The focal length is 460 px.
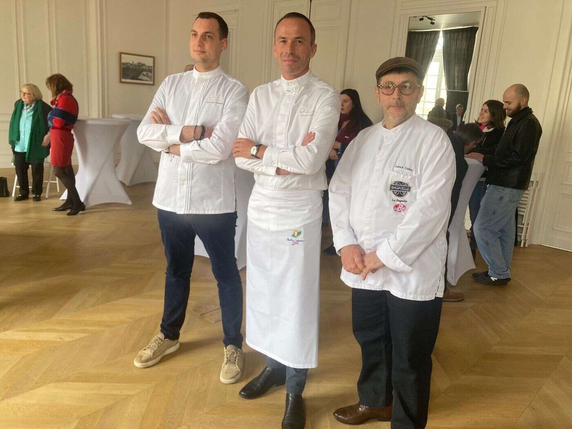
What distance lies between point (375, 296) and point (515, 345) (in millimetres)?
1674

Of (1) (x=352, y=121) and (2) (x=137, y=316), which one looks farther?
(1) (x=352, y=121)

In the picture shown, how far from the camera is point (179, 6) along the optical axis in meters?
10.2

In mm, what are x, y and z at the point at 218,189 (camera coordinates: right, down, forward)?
(-336, -124, 2299)

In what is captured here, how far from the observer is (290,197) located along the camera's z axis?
2016 mm

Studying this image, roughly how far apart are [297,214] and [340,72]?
5.89 metres

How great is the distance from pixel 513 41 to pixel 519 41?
8cm

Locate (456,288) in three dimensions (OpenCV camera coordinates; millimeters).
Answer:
(1510, 651, 4059)

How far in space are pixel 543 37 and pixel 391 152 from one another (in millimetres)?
4937

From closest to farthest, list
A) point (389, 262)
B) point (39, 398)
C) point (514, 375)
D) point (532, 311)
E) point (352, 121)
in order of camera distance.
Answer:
point (389, 262), point (39, 398), point (514, 375), point (532, 311), point (352, 121)

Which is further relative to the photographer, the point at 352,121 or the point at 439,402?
the point at 352,121

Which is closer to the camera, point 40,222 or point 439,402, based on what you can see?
point 439,402

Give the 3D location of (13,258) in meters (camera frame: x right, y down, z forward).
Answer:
(-2.42, 0.39, 4.07)

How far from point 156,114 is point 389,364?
1.64m

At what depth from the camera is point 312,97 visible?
202cm

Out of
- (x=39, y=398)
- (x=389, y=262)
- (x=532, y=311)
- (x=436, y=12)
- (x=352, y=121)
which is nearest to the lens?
(x=389, y=262)

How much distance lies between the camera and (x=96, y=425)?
2.01 meters

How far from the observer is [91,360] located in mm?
2531

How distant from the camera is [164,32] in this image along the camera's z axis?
34.5 ft

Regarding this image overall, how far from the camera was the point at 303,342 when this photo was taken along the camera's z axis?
6.89ft

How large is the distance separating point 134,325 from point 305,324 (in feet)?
4.52

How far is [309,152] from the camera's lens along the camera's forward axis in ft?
6.15

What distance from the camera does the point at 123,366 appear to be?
2492mm
